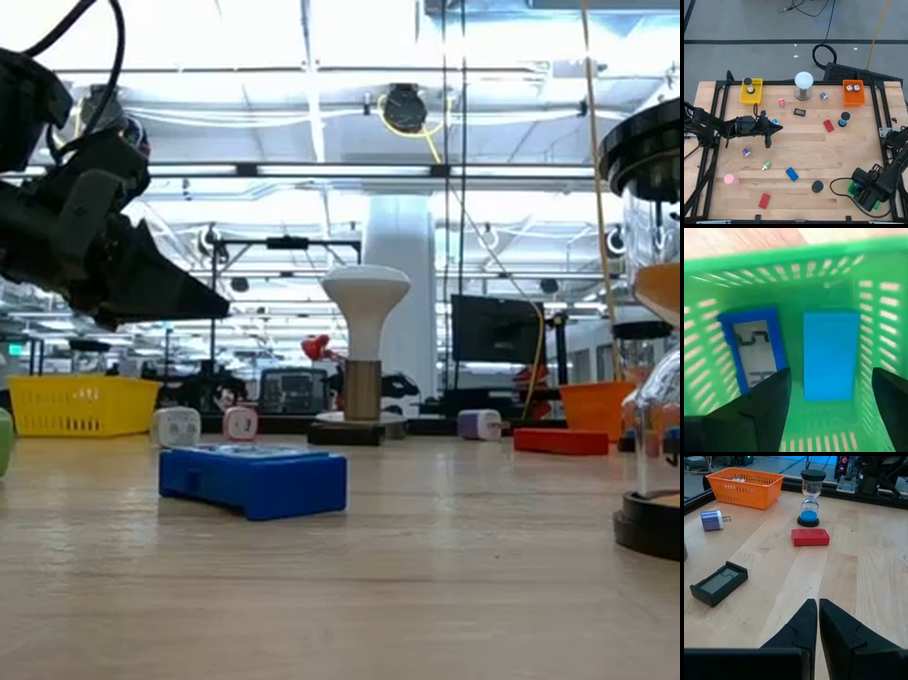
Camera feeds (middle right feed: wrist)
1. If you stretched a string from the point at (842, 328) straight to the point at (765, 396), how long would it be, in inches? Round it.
Around 3 inches.
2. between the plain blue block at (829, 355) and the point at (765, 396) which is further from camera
The plain blue block at (829, 355).
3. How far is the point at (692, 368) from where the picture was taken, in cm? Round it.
Around 11 centimetres.
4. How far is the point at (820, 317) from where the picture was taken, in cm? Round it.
Around 12 centimetres.
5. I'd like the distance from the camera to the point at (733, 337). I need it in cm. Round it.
Around 14 centimetres.
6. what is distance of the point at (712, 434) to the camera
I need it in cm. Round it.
Around 4 centimetres.
